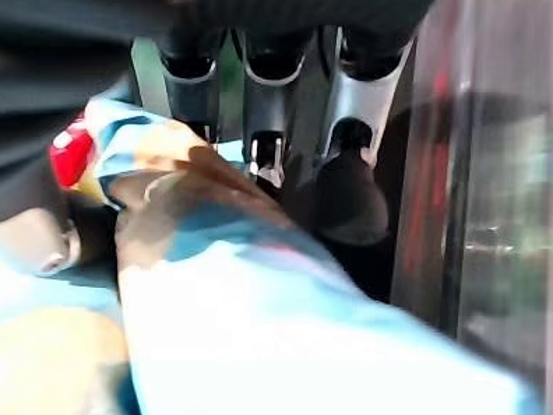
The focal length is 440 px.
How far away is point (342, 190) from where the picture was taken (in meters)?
0.137

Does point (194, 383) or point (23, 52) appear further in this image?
point (194, 383)

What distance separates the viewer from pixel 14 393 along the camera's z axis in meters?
0.087

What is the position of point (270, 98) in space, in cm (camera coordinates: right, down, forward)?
(-0.2, -3.1, 13.4)

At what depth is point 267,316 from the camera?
0.084m

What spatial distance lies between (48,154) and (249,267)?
4.3 cm

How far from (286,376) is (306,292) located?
17 mm

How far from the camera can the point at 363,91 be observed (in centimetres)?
12.9

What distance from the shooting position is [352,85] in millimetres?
129

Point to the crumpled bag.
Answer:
(231, 373)

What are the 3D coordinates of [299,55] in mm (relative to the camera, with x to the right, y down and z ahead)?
(5, -41, 130)

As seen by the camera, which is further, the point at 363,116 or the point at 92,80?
the point at 363,116

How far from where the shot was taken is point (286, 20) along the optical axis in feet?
0.263

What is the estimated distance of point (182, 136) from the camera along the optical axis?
0.395 ft

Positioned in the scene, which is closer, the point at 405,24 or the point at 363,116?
the point at 405,24

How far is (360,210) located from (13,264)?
3.73 inches

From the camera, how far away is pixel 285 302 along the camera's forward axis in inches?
3.37

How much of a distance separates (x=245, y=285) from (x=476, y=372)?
4.6 centimetres
